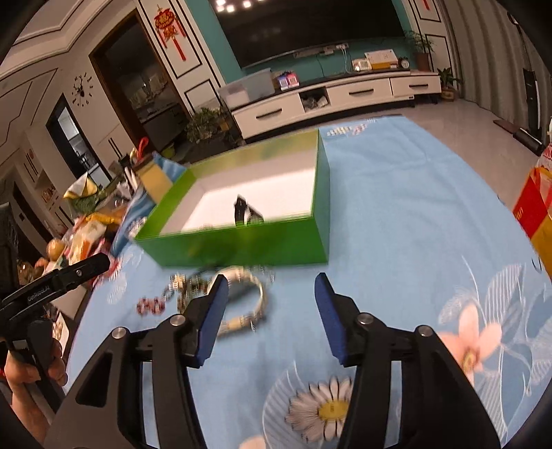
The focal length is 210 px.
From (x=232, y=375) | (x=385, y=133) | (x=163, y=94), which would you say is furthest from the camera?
(x=163, y=94)

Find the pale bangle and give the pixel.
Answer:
[246, 304]

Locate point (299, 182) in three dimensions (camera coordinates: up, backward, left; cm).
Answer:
(7.0, -34.9, -4.4)

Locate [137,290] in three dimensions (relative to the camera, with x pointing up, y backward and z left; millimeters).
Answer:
(-115, -302, 235)

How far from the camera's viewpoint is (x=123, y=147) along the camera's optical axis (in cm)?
217.4

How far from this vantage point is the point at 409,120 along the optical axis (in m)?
0.391

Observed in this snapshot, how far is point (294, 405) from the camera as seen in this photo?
0.416 feet

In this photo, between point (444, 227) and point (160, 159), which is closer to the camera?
point (444, 227)

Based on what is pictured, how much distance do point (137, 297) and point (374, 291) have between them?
0.350 meters

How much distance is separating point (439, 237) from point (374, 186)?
0.125 m

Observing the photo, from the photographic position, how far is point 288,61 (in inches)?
61.84

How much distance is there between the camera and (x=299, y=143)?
335mm

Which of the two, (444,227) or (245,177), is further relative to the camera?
(245,177)

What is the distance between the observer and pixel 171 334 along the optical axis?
6.6cm

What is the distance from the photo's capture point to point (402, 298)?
0.526 feet

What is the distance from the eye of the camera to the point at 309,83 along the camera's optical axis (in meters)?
1.531

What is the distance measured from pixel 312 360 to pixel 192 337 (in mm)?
128

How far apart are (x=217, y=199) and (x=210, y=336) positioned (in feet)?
1.159
